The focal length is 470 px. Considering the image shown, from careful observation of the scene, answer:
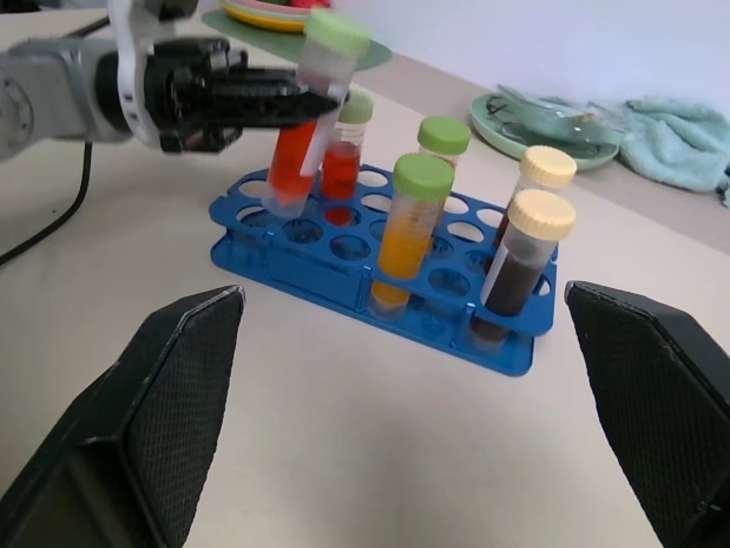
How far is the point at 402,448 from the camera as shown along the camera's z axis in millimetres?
255

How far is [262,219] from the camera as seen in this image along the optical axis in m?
0.321

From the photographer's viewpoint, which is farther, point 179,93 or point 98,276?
point 98,276

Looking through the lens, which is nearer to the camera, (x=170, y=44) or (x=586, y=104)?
(x=170, y=44)

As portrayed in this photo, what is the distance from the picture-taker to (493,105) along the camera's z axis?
0.633 meters

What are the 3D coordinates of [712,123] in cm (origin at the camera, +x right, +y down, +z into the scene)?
(43.1, -18.6, 57.5)

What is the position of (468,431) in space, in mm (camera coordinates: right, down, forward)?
(60, 91, 269)

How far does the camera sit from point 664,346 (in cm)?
7.0

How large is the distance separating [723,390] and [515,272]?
20.4 centimetres

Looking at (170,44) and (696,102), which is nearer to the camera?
(170,44)

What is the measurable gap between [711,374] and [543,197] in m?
0.200

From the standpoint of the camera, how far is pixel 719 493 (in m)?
0.061

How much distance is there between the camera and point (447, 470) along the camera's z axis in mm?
249

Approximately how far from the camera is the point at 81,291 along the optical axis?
0.299m

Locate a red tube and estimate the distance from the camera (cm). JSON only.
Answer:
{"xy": [294, 158], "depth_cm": 27.2}

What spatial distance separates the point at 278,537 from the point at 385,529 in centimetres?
5.0

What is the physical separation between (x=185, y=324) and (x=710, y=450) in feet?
0.249

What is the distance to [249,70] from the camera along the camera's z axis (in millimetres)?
255

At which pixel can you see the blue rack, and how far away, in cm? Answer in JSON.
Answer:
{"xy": [379, 274], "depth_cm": 29.4}
